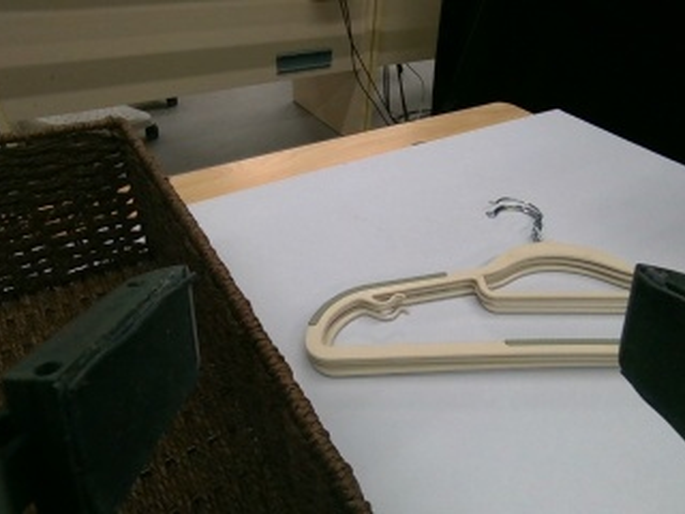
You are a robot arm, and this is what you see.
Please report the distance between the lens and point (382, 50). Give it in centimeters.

The distance between the lens and point (382, 50) is 170.3 cm.

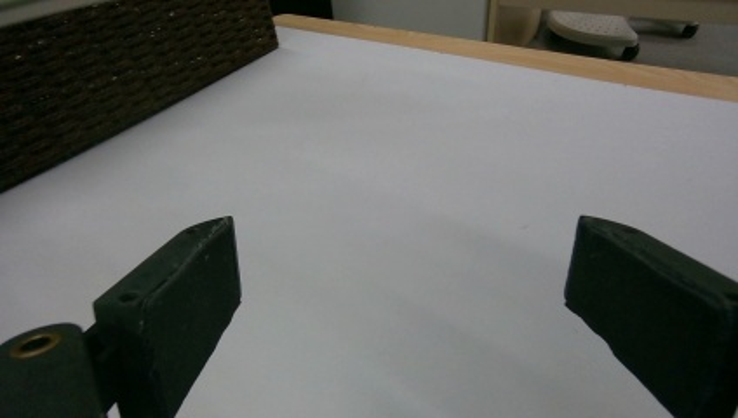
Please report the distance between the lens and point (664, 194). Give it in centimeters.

The distance between the lens and point (664, 194) is 25.6 cm.

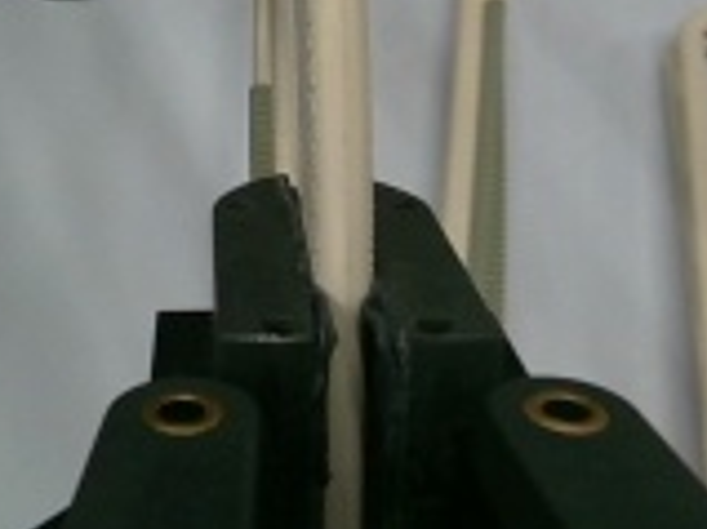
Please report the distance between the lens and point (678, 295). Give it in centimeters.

The distance between the lens and point (678, 295) is 23.7 cm.

